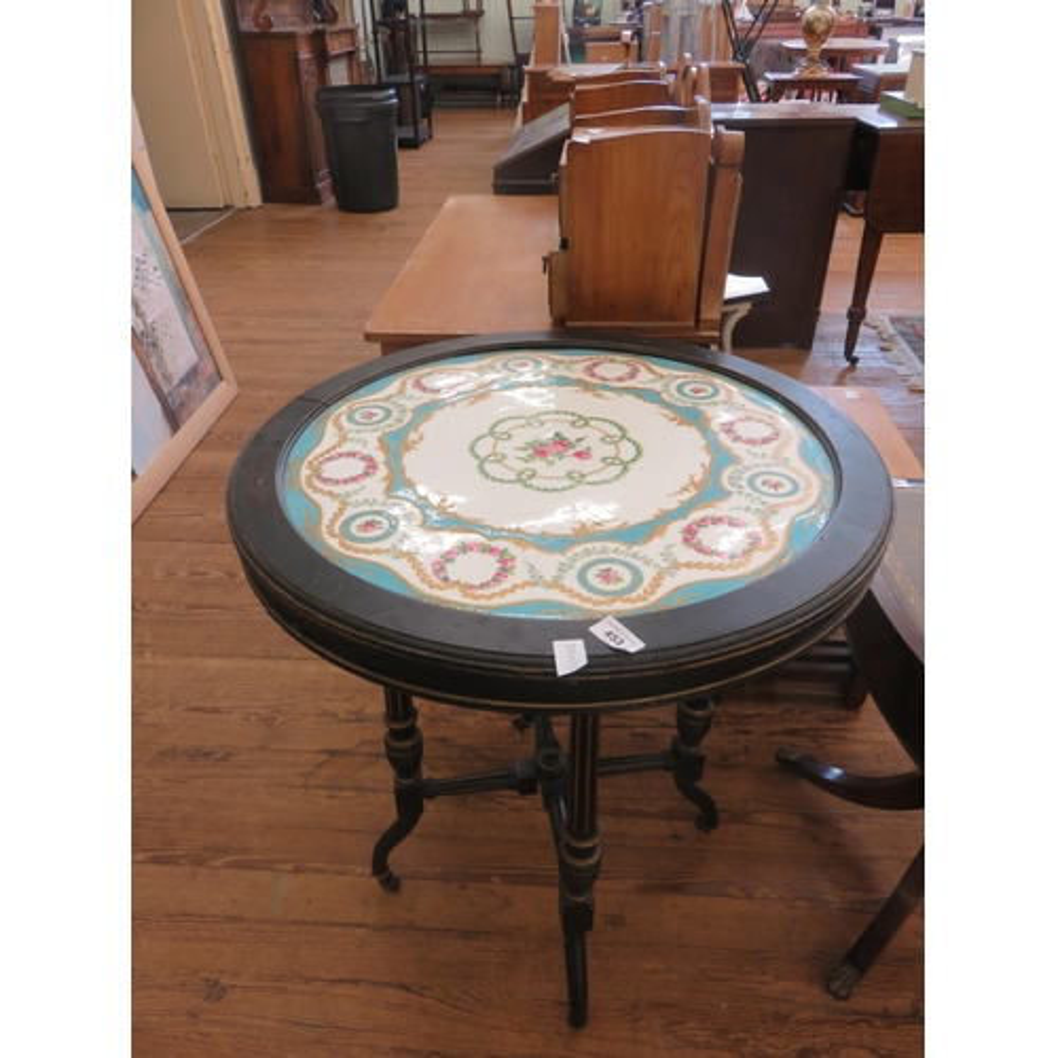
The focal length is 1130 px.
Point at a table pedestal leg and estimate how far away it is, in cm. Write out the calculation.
Location: (580, 860)
Endpoints: (574, 1027), (585, 716)
Span in the image = √((585 − 574)² + (1027 − 716)²) = 311 px
Actual span ≈ 49.2 cm
Distance from the camera = focal length × actual span ÷ span in the image = 1130 × 49.2 ÷ 311 = 178.8 cm
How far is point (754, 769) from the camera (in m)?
2.391
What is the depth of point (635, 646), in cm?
136.4
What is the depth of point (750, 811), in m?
2.291
